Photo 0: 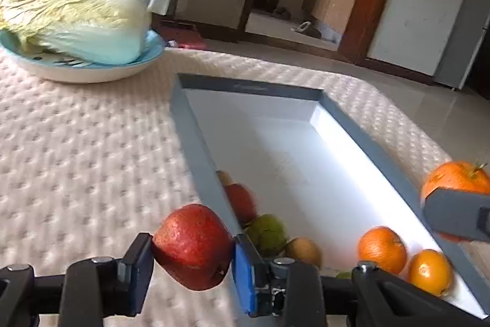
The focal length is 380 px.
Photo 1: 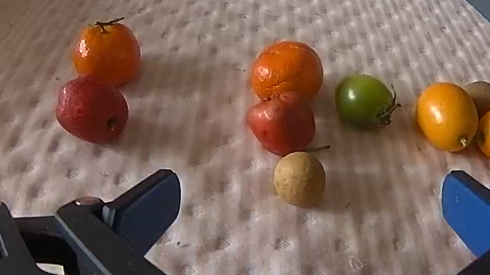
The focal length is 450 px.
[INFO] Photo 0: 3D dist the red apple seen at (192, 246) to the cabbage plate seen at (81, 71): 28 centimeters
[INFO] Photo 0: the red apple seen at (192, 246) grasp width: 3 centimeters
